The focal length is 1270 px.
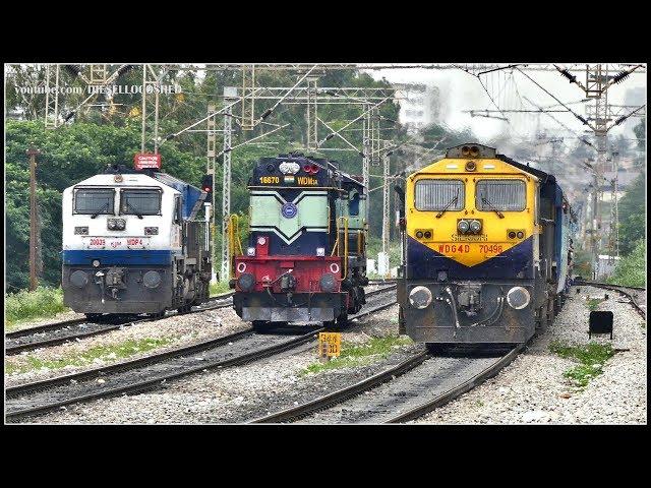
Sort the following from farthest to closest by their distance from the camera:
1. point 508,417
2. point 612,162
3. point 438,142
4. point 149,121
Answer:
1. point 612,162
2. point 149,121
3. point 438,142
4. point 508,417

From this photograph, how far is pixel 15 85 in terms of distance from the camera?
1629 inches

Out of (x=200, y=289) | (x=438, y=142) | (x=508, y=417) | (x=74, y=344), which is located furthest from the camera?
(x=438, y=142)

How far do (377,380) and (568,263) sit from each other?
61.5 ft

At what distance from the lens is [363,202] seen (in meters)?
30.0

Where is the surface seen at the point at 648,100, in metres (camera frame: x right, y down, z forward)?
(3.52, -1.57, 13.84)

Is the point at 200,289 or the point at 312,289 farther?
the point at 200,289

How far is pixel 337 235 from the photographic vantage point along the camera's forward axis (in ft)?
86.6

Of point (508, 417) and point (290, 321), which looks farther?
point (290, 321)

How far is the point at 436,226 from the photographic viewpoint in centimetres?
2055

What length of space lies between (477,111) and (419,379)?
15794 millimetres

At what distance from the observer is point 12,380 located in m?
18.5

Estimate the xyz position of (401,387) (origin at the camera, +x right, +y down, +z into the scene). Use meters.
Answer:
(1.05, 2.00, 17.66)

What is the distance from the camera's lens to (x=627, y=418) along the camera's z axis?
1445 centimetres

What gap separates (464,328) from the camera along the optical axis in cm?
2047

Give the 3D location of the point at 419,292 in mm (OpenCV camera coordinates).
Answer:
(1524, 783, 20562)

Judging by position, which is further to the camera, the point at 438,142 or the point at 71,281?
the point at 438,142

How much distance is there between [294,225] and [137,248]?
3440 mm

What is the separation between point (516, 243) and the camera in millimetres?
20438

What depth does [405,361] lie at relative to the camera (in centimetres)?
1998

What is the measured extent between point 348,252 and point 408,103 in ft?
53.6

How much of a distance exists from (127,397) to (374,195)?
4925 cm

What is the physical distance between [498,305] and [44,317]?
12741mm
